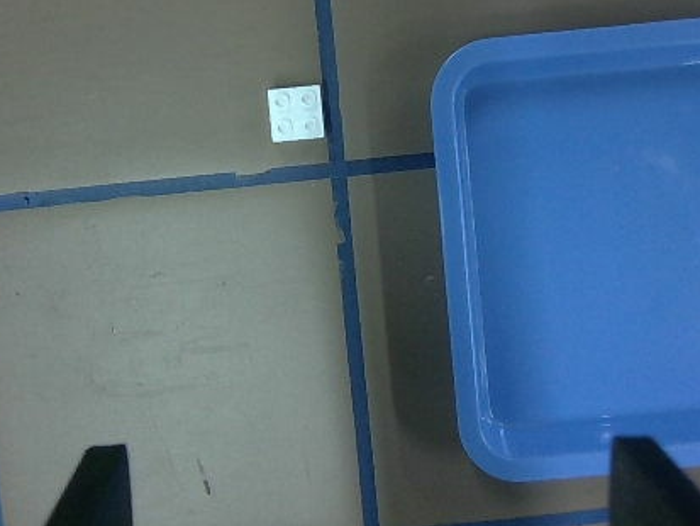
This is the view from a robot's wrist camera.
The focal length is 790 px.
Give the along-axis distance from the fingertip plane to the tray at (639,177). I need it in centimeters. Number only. 33
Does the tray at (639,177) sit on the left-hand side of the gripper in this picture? no
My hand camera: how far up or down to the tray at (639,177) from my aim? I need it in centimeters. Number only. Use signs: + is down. -2
